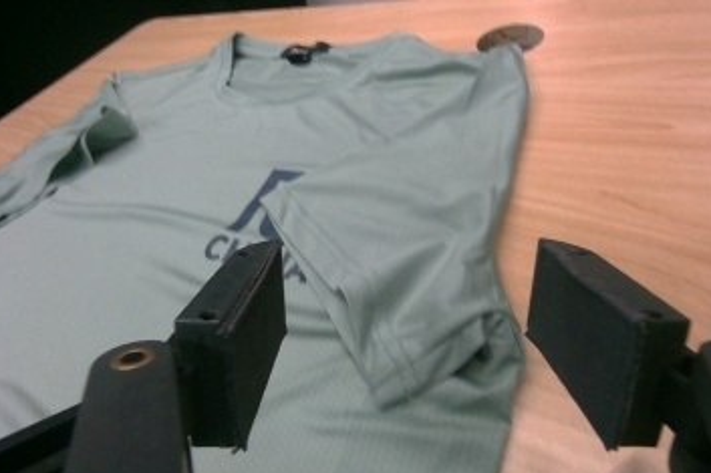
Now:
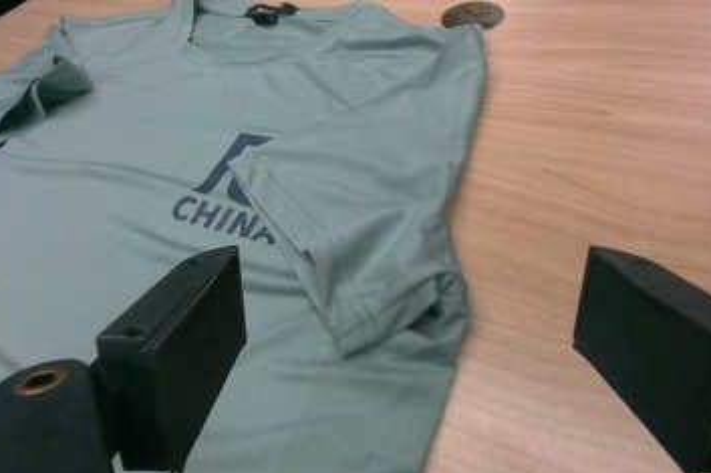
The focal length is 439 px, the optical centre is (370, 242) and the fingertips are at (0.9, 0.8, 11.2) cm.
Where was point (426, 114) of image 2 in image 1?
[465, 140]
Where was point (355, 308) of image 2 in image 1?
[392, 353]
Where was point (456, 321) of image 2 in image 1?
[508, 366]
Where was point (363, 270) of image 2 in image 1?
[401, 309]
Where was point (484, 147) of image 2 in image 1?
[532, 171]
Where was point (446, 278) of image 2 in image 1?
[494, 317]
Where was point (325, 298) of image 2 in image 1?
[359, 341]
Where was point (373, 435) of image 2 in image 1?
out of view
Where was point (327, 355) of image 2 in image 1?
[362, 406]
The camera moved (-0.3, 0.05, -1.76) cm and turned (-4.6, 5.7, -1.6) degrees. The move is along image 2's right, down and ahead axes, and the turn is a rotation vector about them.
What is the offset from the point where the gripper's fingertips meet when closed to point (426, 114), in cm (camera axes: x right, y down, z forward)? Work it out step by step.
Match in image 1: (465, 140)
Lens distortion: small
Corrected for the turn = (465, 140) rotated by (4.6, -5.7, 1.6) degrees = (425, 106)
Disparity in y = 106 - 114 = -8 px, too small to triangulate
Estimated depth ≈ 27.8 cm
Right of the camera = (x - centre x) × depth / focal length = (426 - 370) × 27.8 / 439 = 3.5 cm
Down from the camera = (y - centre y) × depth / focal length = (114 - 242) × 27.8 / 439 = -8.1 cm
Offset = (right, down, depth) - fingertips = (3.5, -8.1, 27.8) - (0.9, 0.8, 11.2) = (2.6, -8.9, 16.6) cm
Between the fingers? no
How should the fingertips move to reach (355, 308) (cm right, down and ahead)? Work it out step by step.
Match in image 1: (392, 353)
Lens distortion: small
Corrected for the turn = (392, 353) rotated by (4.6, -5.7, 1.6) degrees = (346, 316)
Disparity in x = 346 - 355 = -9 px, too small to triangulate
Estimated depth ≈ 19.5 cm
Right of the camera = (x - centre x) × depth / focal length = (355 - 370) × 19.5 / 439 = -0.7 cm
Down from the camera = (y - centre y) × depth / focal length = (308 - 242) × 19.5 / 439 = 2.9 cm
Offset = (right, down, depth) - fingertips = (-0.7, 2.9, 19.5) - (0.9, 0.8, 11.2) = (-1.6, 2.1, 8.3) cm
Between the fingers? no
